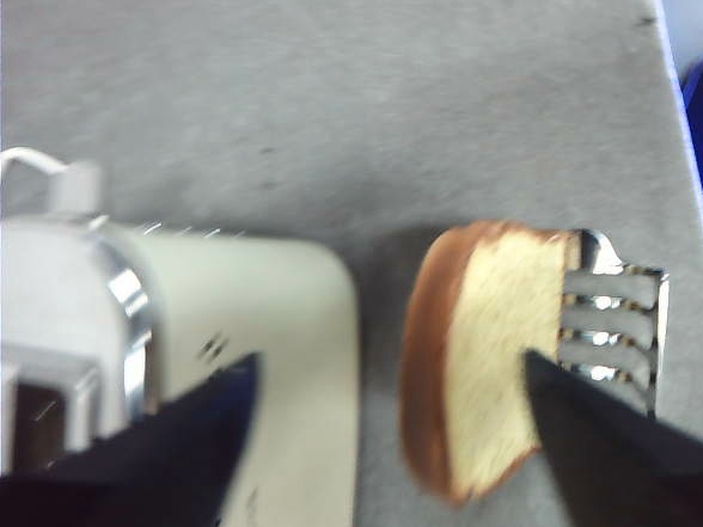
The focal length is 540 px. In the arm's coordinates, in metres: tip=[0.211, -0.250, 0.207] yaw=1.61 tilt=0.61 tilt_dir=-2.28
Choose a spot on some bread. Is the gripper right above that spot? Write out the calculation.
Bread: at (489, 366)
Spot straight below the gripper: (391, 367)
Gap right in the picture ~ -0.005 m (measured parallel to the ground, though from here the point appears right of the landing spot)
Gap up in the picture ~ -0.013 m
Picture right, in the arm's axes = (cos(yaw), sin(yaw)) = (cos(1.61), sin(1.61)) = (-0.039, 0.999)
Picture up, in the arm's axes = (-sin(yaw), cos(yaw)) = (-0.999, -0.039)
Move = gap right * picture right + gap up * picture up = -0.005 * (-0.039, 0.999) + (-0.013) * (-0.999, -0.039) = (0.013, -0.004) m
Target = tip + move = (0.211, -0.250) + (0.013, -0.004) = (0.224, -0.254) m
Distance to move = sqrt(0.013**2 + (-0.004)**2) = 0.014 m
Lined up (within 0.02 m)? 0.014 < 0.02, so yes
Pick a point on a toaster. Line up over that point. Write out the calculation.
Toaster: at (264, 330)
Spot straight below the gripper: (391, 367)
Gap right in the picture ~ -0.103 m
Gap up in the picture ~ -0.001 m
Picture right, in the arm's axes = (cos(yaw), sin(yaw)) = (cos(1.61), sin(1.61)) = (-0.039, 0.999)
Picture up, in the arm's axes = (-sin(yaw), cos(yaw)) = (-0.999, -0.039)
Move = gap right * picture right + gap up * picture up = -0.103 * (-0.039, 0.999) + (-0.001) * (-0.999, -0.039) = (0.005, -0.103) m
Target = tip + move = (0.211, -0.250) + (0.005, -0.103) = (0.216, -0.353) m
Distance to move = sqrt(0.005**2 + (-0.103)**2) = 0.103 m
Lined up already (within 0.02 m)? 0.103 >= 0.02, so no
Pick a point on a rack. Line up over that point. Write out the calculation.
Rack: at (615, 317)
Spot straight below the gripper: (391, 367)
Gap right in the picture ~ 0.033 m
Gap up in the picture ~ 0.001 m
Picture right, in the arm's axes = (cos(yaw), sin(yaw)) = (cos(1.61), sin(1.61)) = (-0.039, 0.999)
Picture up, in the arm's axes = (-sin(yaw), cos(yaw)) = (-0.999, -0.039)
Move = gap right * picture right + gap up * picture up = 0.033 * (-0.039, 0.999) + 0.001 * (-0.999, -0.039) = (-0.002, 0.033) m
Target = tip + move = (0.211, -0.250) + (-0.002, 0.033) = (0.209, -0.217) m
Distance to move = sqrt((-0.002)**2 + 0.033**2) = 0.033 m
Lined up already (within 0.02 m)? 0.033 >= 0.02, so no
